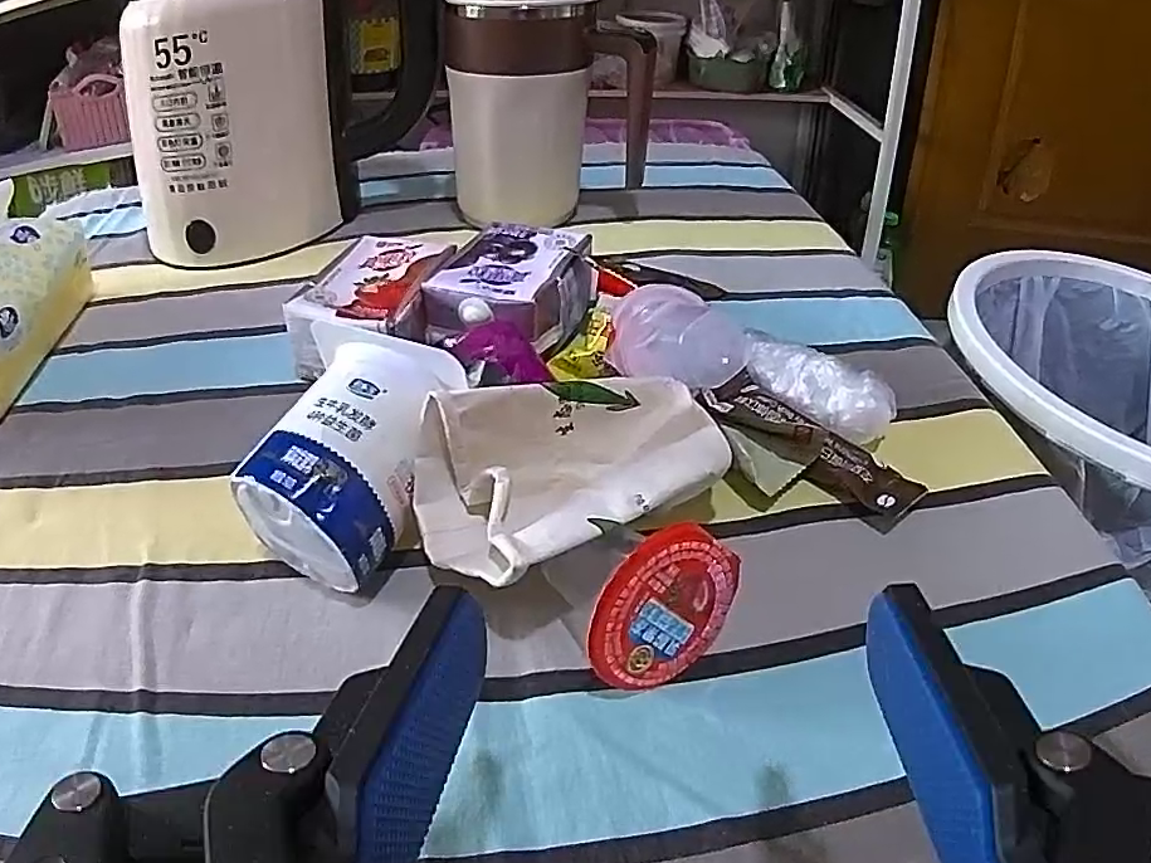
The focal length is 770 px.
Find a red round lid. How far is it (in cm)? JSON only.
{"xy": [667, 608], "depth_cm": 19.1}
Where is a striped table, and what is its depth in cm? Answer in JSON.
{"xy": [63, 561], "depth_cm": 20.1}
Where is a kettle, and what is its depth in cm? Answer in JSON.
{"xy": [239, 96], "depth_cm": 34.2}
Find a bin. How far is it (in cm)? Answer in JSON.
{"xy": [1145, 398], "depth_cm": 47.6}
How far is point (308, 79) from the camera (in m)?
0.372
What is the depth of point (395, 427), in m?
0.210
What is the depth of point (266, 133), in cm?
36.3
